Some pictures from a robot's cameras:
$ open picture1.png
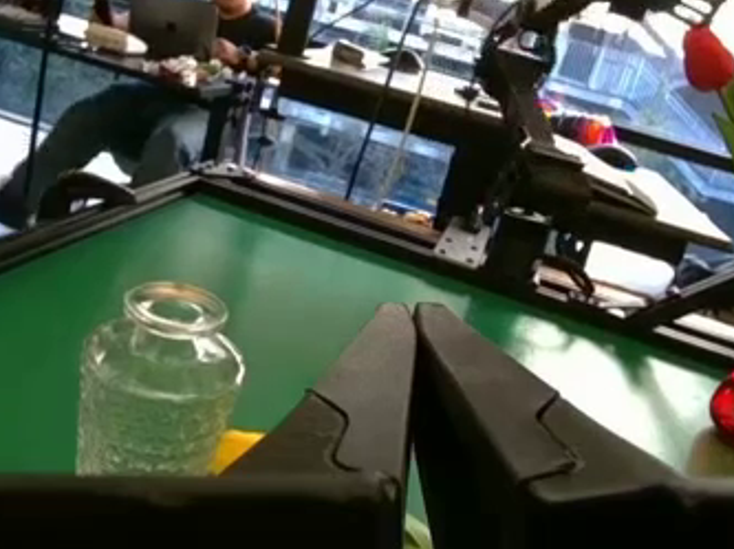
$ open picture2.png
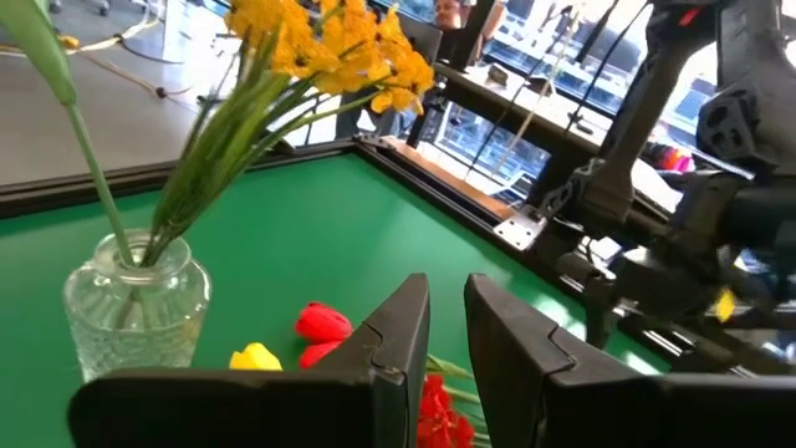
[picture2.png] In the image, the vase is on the left.
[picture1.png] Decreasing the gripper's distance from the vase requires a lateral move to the left.
